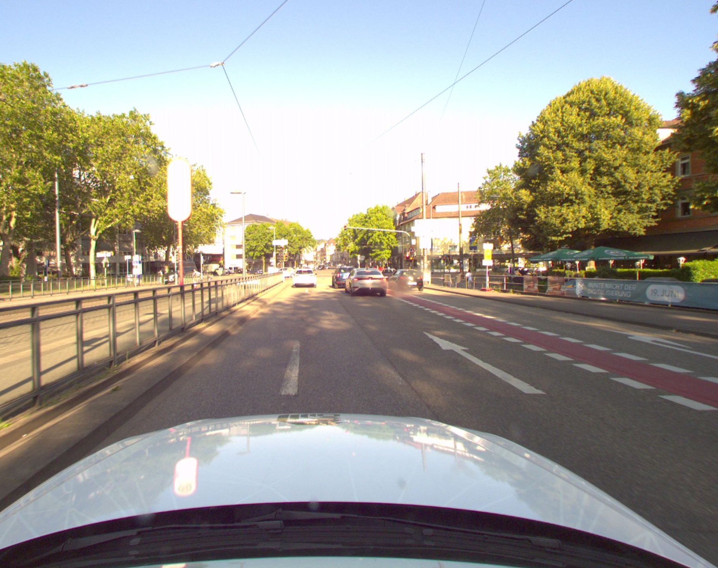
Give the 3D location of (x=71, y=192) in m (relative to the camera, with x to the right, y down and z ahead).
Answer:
(-36.65, -11.46, 43.88)

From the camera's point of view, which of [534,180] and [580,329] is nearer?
[580,329]

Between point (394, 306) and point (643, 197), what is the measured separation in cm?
3059

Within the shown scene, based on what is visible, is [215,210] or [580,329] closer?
[580,329]

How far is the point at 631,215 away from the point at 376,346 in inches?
1434

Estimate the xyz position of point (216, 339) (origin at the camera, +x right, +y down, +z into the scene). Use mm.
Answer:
(-2908, 1102, 7456)

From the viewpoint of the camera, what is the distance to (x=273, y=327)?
9.68 meters

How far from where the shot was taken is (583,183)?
3632 cm

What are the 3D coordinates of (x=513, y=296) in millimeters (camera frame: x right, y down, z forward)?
(7037, 558, 19482)

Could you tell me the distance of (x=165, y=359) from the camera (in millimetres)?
5574

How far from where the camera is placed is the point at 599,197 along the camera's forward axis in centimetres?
3681

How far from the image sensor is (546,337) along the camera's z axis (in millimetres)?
9034

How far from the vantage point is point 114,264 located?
212ft

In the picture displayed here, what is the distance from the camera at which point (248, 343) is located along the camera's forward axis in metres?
7.62

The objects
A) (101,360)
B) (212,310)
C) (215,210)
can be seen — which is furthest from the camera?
(215,210)

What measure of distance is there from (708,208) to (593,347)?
11.6 m

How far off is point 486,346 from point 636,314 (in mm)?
7134

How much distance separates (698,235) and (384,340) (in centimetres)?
3834

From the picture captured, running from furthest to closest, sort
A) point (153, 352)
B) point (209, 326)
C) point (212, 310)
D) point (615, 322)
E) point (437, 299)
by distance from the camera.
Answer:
1. point (437, 299)
2. point (615, 322)
3. point (212, 310)
4. point (209, 326)
5. point (153, 352)

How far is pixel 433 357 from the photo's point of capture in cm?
693

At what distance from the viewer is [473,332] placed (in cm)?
951

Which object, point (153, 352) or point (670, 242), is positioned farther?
point (670, 242)

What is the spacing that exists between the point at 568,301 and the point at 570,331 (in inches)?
286
